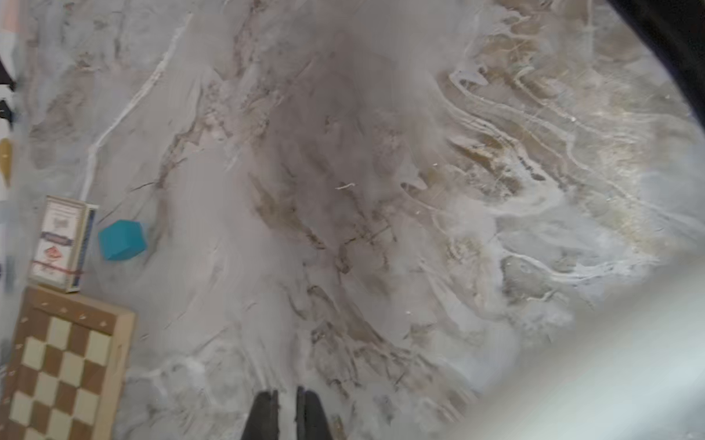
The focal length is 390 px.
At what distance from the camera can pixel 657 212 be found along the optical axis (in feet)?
1.036

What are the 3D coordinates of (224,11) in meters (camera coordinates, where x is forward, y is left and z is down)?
(0.382, 0.136, -0.206)

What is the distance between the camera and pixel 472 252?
331mm

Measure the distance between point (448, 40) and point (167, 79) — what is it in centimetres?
28.4

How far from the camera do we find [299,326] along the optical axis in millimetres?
347

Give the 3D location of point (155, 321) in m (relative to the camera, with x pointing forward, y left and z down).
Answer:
(0.369, 0.197, 0.095)

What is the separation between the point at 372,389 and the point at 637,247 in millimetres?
217

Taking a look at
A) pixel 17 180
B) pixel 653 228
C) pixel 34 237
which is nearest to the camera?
pixel 653 228

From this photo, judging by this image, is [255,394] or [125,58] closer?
[255,394]

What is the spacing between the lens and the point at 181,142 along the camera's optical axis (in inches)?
14.94

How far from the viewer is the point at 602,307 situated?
0.316 m

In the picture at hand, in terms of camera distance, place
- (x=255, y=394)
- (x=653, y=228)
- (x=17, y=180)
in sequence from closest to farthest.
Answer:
(x=653, y=228) < (x=255, y=394) < (x=17, y=180)

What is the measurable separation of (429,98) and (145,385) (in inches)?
14.41

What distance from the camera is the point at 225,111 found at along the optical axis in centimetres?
37.4

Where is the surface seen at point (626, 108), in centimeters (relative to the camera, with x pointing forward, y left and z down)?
(32.3, -19.9, -7.9)

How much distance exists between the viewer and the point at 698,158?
314 mm

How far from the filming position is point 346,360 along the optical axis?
339 millimetres

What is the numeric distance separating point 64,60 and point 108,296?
10.80 inches

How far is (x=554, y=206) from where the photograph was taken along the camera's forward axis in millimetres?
325

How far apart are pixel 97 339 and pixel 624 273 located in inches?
17.27

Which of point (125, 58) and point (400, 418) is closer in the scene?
point (400, 418)

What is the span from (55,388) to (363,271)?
1.033 feet

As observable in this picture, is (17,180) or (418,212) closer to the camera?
(418,212)
